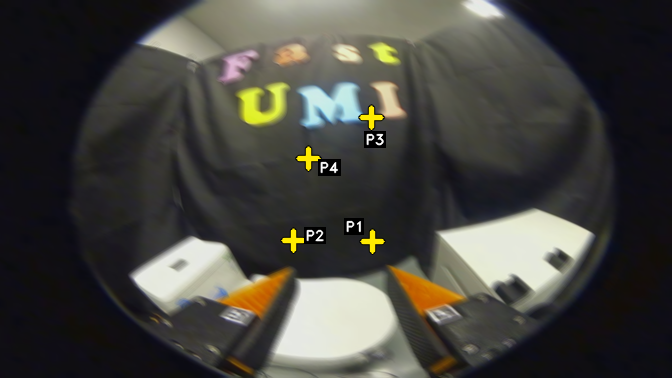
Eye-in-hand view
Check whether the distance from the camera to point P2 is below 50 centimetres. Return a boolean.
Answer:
False
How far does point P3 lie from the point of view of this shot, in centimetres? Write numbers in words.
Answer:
One hundred three centimetres
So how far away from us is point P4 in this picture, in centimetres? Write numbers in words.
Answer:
One hundred two centimetres
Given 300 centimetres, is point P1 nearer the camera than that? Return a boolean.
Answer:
True
